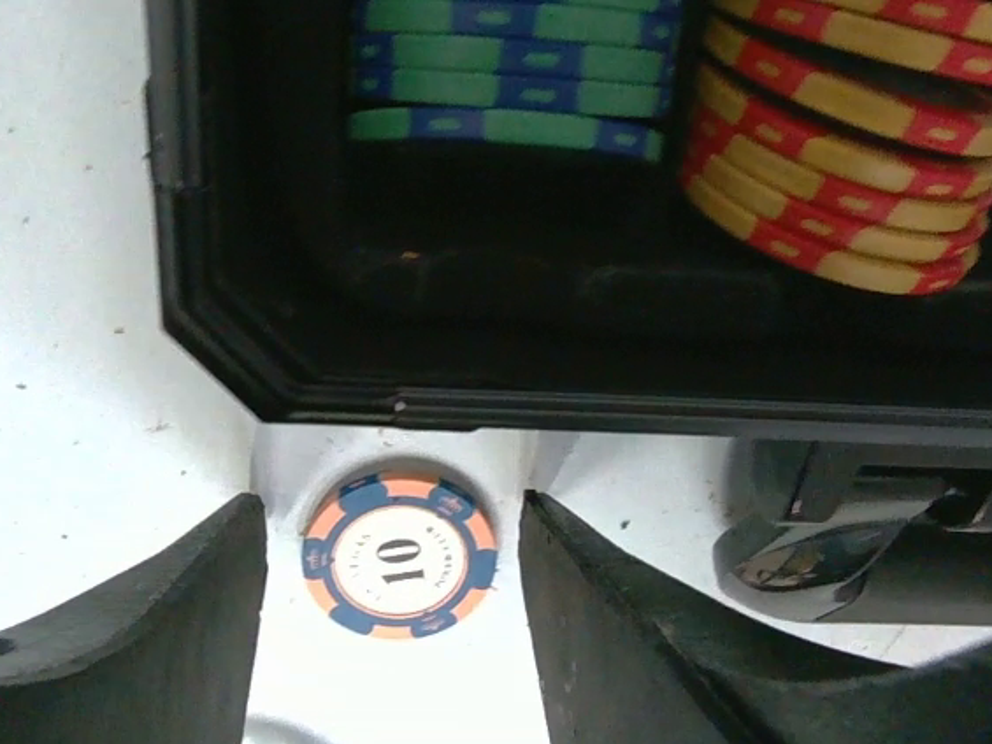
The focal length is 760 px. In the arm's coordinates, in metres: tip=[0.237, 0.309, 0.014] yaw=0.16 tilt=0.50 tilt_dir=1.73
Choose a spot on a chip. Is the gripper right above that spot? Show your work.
Chip: at (401, 539)
Going straight down, the gripper lands at: (391, 506)
Offset right in the picture: about 0.002 m
Offset up in the picture: about -0.008 m
Picture right, in the arm's axes = (cos(yaw), sin(yaw)) = (cos(0.16), sin(0.16)) = (0.987, 0.159)
Picture up, in the arm's axes = (-sin(yaw), cos(yaw)) = (-0.159, 0.987)
Move = offset right * picture right + offset up * picture up = 0.002 * (0.987, 0.159) + (-0.008) * (-0.159, 0.987) = (0.003, -0.008) m
Goal = tip + move = (0.237, 0.309) + (0.003, -0.008) = (0.240, 0.301) m
Length of the move = sqrt(0.003^2 + (-0.008)^2) = 0.009 m
Lined up (within 0.02 m)? 0.009 < 0.02, so yes
